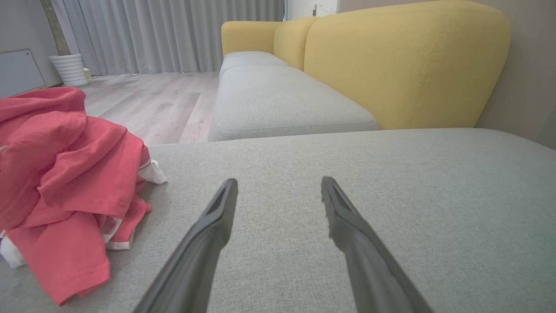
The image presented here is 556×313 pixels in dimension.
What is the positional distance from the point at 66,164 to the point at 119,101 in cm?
233.0

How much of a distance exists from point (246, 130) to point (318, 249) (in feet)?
1.50

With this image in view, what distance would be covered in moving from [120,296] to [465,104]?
909mm

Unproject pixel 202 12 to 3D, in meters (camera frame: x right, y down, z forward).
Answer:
(-1.116, -2.270, 3.058)

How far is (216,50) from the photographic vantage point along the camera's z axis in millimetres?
3350

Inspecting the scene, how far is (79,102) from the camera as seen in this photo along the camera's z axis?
9.82 inches

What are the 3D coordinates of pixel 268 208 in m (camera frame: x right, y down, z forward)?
(-0.012, 0.054, 0.273)

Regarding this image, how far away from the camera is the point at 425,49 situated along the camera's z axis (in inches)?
22.61

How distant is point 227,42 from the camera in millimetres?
2589

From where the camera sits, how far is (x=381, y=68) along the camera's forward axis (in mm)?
739

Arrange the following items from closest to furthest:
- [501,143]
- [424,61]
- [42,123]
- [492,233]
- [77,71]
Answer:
1. [42,123]
2. [492,233]
3. [501,143]
4. [424,61]
5. [77,71]

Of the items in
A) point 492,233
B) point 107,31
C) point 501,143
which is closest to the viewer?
point 492,233

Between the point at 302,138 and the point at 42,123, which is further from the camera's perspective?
the point at 302,138

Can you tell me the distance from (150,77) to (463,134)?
3660mm

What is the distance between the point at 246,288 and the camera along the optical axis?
194mm

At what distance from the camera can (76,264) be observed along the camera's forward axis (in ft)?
0.59

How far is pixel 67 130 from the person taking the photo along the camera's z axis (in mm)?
206

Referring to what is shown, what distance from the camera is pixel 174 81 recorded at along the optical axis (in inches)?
108.85

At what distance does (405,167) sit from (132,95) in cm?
261.9

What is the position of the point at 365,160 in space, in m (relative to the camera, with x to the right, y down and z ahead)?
(0.152, -0.009, 0.370)

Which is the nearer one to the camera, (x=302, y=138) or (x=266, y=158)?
(x=266, y=158)

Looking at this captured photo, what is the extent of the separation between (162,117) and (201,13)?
2370 millimetres
